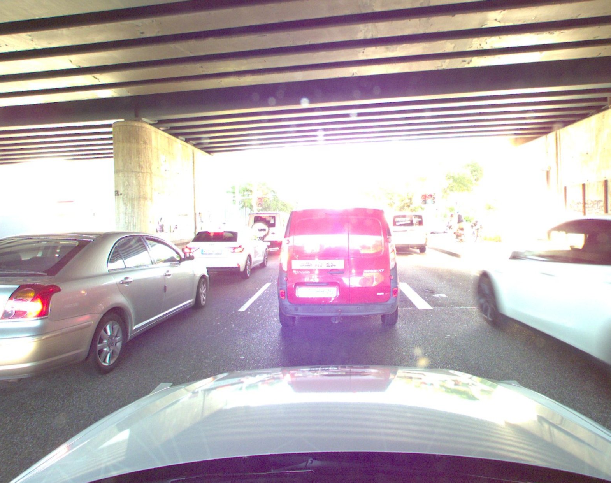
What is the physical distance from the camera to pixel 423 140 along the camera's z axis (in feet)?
58.1

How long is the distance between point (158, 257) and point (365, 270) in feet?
11.3

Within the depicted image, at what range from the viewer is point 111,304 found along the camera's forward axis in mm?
4142

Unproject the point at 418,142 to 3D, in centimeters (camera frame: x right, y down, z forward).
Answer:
(563, -486, 1806)

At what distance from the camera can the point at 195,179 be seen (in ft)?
56.8

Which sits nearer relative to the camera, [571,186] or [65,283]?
[65,283]

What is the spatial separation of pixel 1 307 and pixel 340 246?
355 cm

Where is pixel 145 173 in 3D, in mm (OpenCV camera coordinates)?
(-5320, -2286, 13016)

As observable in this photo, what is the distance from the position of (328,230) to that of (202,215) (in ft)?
45.0

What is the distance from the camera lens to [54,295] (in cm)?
351

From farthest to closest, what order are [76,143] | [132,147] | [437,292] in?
[76,143]
[132,147]
[437,292]

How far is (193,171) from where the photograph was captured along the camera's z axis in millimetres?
17107

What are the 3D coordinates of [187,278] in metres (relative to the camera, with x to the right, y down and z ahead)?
(-1.82, 0.56, 6.12)

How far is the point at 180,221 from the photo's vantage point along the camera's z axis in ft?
51.2

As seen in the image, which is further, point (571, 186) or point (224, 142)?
point (224, 142)

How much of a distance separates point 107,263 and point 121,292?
340 mm

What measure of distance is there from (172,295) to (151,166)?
8846 millimetres

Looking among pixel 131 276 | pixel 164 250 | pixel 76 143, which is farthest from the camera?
pixel 76 143

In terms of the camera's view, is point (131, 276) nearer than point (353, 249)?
Yes

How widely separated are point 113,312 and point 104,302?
8.2 inches

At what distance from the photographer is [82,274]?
3.87m

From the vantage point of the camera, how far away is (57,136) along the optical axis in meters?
16.6

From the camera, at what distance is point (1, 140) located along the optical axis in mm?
17290
